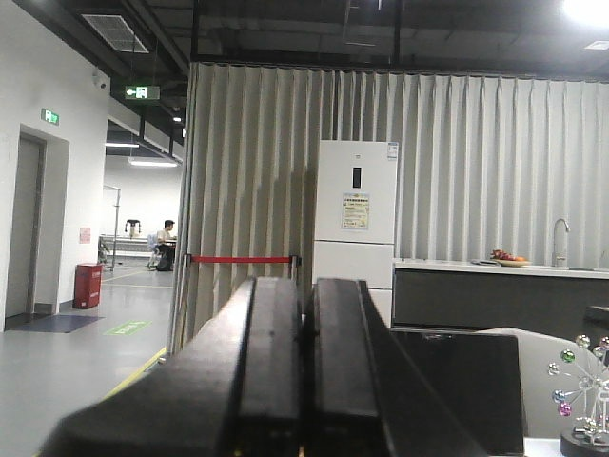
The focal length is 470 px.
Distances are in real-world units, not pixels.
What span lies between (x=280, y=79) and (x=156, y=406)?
171.70 inches

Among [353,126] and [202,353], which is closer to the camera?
[202,353]

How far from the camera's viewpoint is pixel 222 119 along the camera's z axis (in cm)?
423.8

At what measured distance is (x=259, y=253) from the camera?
4.19 meters

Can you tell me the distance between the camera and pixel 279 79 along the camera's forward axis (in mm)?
4260

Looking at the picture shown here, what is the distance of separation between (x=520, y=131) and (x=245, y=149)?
2.44 metres

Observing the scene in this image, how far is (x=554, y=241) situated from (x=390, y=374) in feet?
14.56

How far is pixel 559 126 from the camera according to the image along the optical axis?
162.90 inches

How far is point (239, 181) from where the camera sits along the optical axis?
422.4 centimetres

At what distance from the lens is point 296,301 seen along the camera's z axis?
0.10m

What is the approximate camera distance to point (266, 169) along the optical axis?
422.6 cm

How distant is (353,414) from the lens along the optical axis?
0.07 metres

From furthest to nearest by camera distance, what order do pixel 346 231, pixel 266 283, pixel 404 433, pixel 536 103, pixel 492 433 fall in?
pixel 536 103, pixel 346 231, pixel 492 433, pixel 266 283, pixel 404 433

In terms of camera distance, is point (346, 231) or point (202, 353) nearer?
point (202, 353)

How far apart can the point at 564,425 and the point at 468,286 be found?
99.34 inches

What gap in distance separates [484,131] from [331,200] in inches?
66.13

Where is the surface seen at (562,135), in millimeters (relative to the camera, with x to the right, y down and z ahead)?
(2262, -627, 4134)

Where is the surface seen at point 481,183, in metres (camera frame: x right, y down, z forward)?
(1.550, -0.210, 4.135)

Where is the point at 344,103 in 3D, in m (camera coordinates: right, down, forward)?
(0.360, -0.942, 4.238)

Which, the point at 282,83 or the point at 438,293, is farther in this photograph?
the point at 282,83

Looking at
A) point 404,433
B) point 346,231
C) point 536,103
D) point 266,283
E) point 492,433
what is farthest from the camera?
point 536,103

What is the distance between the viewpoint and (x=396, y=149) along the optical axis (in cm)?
346.3

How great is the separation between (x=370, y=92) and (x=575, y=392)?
3563 millimetres
